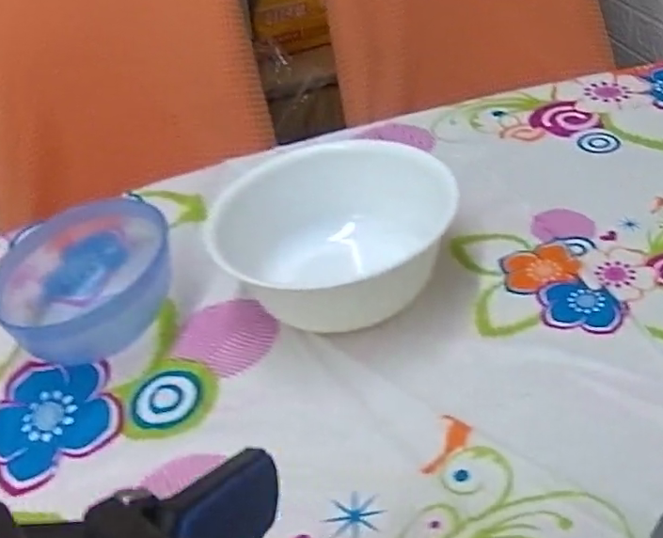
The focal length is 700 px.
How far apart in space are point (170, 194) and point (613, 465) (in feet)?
1.064

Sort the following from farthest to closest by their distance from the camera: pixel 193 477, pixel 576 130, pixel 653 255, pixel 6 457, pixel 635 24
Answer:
pixel 635 24, pixel 576 130, pixel 653 255, pixel 6 457, pixel 193 477

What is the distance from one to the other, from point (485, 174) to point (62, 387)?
0.265m

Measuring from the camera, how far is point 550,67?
907 millimetres

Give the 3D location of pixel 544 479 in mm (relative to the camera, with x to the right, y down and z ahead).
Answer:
(76, 78, 241)

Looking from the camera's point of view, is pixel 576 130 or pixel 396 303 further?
pixel 576 130

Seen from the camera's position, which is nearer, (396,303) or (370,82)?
(396,303)

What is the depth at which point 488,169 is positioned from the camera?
41.0cm

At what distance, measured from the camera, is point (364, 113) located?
0.875 metres

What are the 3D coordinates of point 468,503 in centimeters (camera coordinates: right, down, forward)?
(4.7, 8.5, 24.0)

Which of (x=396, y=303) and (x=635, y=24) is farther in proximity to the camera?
(x=635, y=24)

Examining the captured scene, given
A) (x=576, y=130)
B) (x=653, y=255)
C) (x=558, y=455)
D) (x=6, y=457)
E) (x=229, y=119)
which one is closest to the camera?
(x=558, y=455)

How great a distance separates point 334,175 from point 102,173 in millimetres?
574

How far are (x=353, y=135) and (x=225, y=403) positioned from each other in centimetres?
23.4

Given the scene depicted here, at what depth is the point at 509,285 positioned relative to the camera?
32.7cm

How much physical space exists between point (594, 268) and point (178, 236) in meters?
0.237

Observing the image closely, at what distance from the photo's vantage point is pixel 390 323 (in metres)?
0.322

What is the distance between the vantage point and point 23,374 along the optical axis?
341 mm

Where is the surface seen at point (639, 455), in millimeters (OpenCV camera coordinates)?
(113, 71, 239)

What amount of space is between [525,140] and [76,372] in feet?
0.986

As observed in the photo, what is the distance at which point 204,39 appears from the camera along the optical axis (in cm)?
79.5

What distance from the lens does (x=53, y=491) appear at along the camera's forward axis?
11.04 inches

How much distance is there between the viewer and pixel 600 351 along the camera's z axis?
0.283 m
